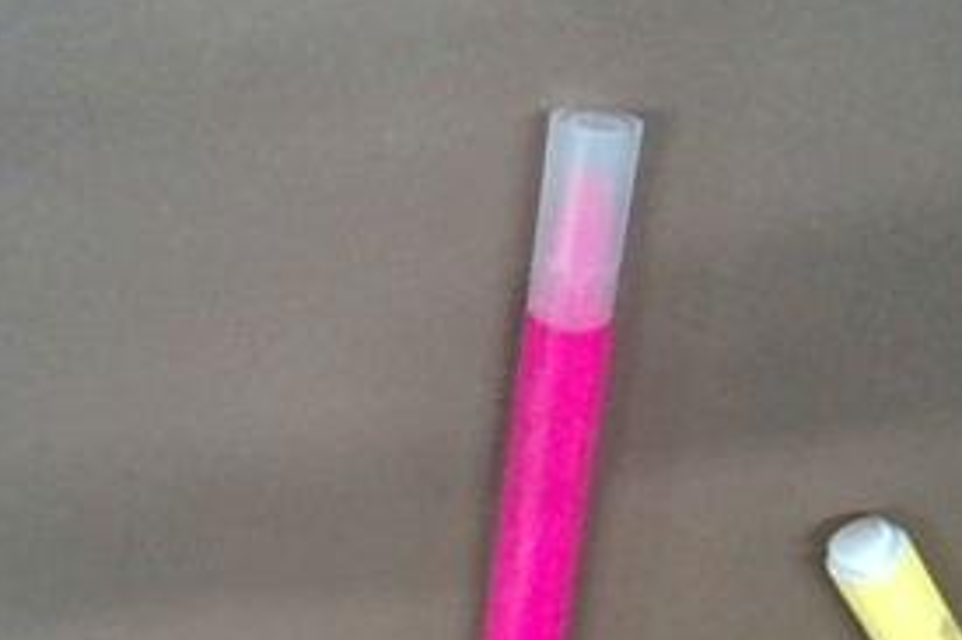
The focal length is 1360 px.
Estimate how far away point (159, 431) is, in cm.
26.7
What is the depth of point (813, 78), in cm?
22.4
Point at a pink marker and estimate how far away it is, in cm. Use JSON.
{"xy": [543, 435], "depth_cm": 24.8}
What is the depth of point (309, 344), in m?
0.256
